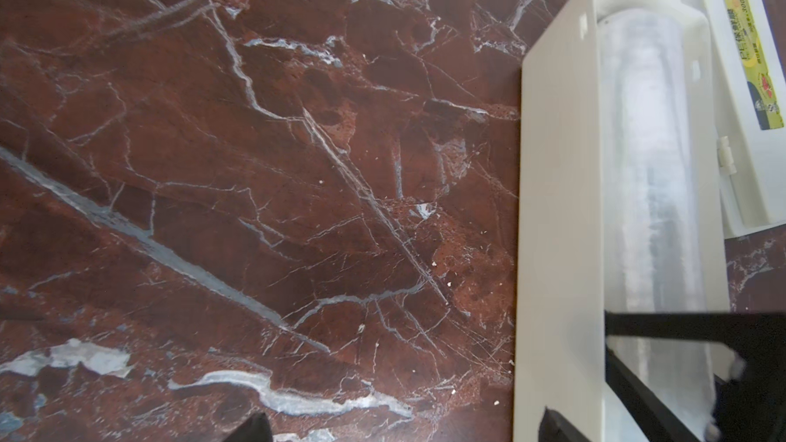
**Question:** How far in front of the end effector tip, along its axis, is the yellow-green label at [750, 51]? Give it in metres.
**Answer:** around 0.230 m

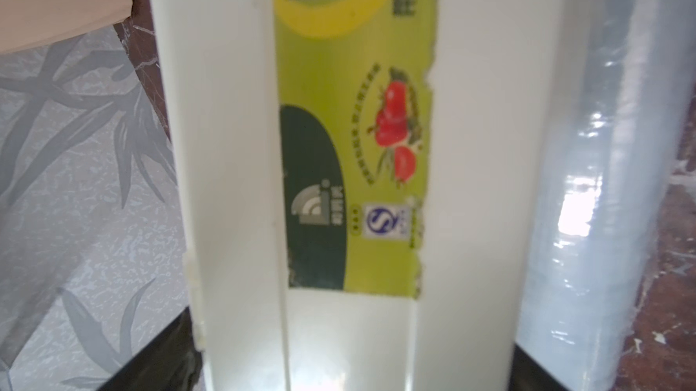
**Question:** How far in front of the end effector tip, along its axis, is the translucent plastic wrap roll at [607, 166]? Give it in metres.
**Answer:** around 0.037 m

